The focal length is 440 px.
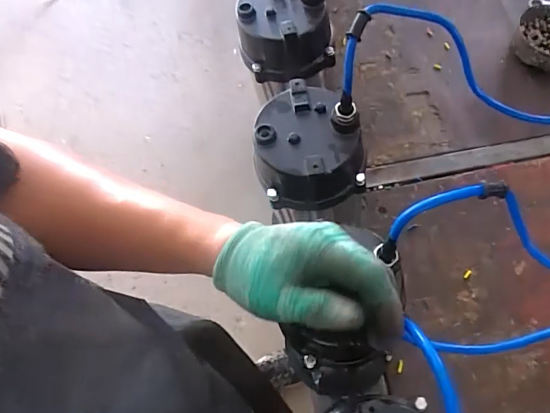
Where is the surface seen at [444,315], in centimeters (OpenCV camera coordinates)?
(23.6, 15.1, 57.5)

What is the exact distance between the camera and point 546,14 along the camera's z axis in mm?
734

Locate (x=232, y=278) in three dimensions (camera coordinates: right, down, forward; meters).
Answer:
(-0.028, 0.052, 0.329)

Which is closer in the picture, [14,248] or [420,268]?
[14,248]

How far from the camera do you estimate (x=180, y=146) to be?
1.86 m

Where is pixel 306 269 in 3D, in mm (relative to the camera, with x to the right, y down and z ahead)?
(23, 42, 298)

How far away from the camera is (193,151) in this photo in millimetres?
1847

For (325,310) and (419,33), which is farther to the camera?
(419,33)

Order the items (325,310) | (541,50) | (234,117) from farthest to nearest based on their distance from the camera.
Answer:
(234,117)
(541,50)
(325,310)

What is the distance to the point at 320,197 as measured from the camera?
45.7 centimetres

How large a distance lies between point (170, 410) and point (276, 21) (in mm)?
417

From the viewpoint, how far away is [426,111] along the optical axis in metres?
0.71

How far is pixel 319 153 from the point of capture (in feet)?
1.40

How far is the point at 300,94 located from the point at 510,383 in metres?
0.45

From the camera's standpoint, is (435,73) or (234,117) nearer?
(435,73)

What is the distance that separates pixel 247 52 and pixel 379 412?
1.437ft

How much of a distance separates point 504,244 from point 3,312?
600mm

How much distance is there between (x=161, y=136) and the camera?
1.86 m

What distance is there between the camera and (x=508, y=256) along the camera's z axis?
1.957 ft

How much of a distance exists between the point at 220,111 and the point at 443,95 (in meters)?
1.19

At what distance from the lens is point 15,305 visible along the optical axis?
0.774 feet

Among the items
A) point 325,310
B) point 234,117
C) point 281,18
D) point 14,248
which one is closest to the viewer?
point 14,248

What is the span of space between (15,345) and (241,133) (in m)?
1.60
